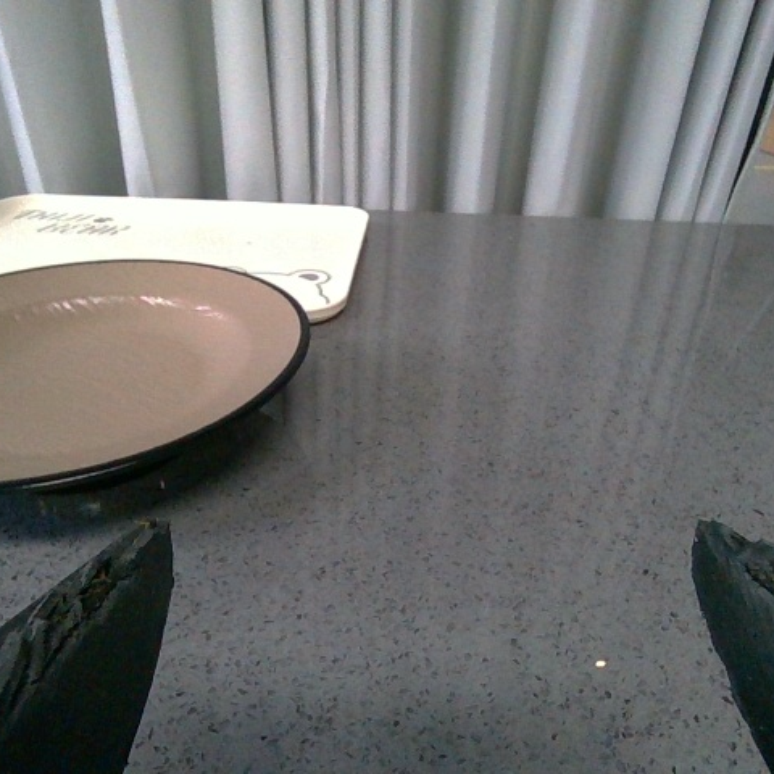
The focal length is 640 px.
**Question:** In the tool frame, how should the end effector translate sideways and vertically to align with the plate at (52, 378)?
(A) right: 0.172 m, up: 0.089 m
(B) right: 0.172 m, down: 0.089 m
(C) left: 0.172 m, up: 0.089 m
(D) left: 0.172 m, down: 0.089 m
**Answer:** D

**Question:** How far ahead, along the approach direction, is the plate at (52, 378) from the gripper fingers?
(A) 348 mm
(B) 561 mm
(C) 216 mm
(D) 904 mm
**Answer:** C

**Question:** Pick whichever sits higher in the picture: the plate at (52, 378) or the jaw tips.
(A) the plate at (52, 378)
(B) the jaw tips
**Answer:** A

